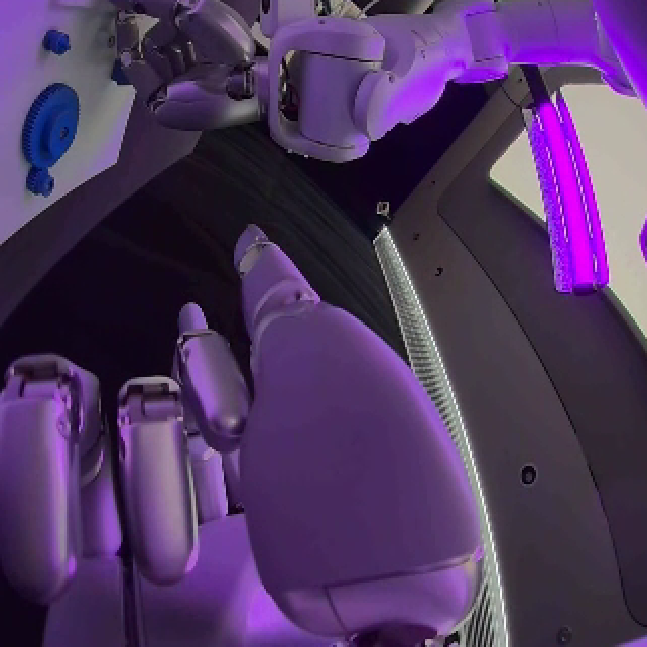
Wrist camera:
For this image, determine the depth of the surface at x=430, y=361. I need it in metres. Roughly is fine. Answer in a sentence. The photo places the surface at x=430, y=361 at a depth of 1.8 m.
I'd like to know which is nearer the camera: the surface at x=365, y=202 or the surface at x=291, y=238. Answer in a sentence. Weighing the surface at x=365, y=202 against the surface at x=291, y=238 for camera distance, the nearer is the surface at x=291, y=238.
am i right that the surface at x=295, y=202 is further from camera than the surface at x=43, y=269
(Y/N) Y
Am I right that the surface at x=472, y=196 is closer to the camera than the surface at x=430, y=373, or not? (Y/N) N
